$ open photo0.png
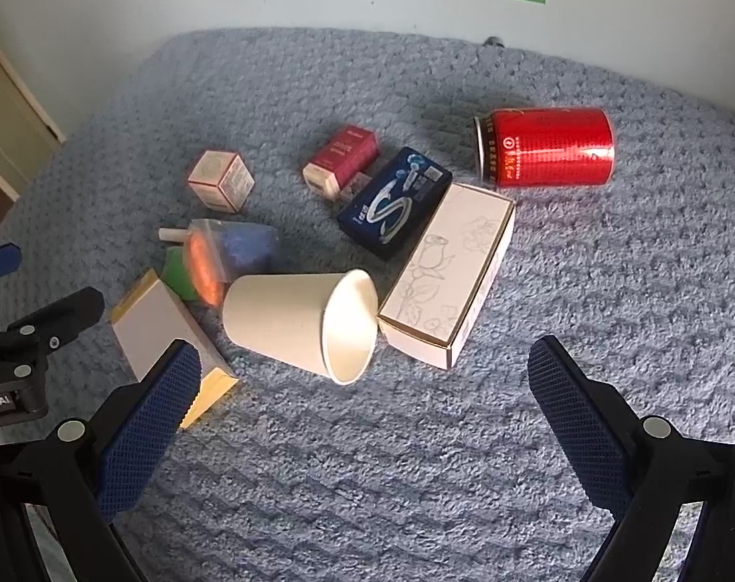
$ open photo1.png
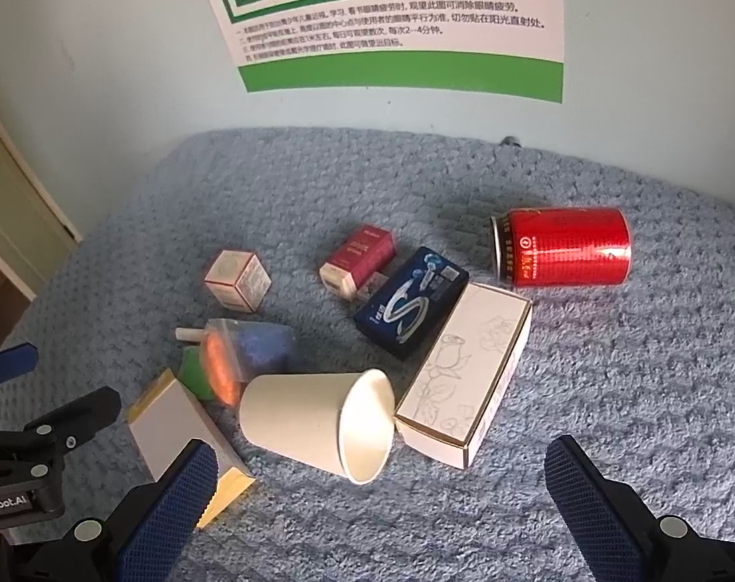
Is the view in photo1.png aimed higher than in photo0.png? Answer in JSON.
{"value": "yes"}

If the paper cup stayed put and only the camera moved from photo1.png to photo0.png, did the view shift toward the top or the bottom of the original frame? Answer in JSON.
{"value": "the bottom"}

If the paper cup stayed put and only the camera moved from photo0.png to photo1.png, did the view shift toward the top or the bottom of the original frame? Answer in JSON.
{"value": "the top"}

